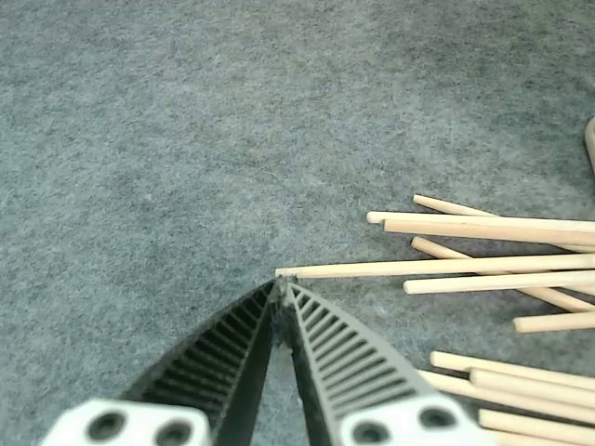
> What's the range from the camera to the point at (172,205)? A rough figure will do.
0.21 metres from the camera.
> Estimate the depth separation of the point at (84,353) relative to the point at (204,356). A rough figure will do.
by 0.09 metres
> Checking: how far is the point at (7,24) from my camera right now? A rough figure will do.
It's roughly 0.31 metres from the lens.
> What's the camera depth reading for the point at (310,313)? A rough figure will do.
Approximately 0.12 metres.
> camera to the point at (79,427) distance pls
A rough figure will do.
It's about 0.07 metres away.
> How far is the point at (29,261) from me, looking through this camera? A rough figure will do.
It's 0.21 metres away.
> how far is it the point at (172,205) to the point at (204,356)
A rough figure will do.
About 0.13 metres apart.
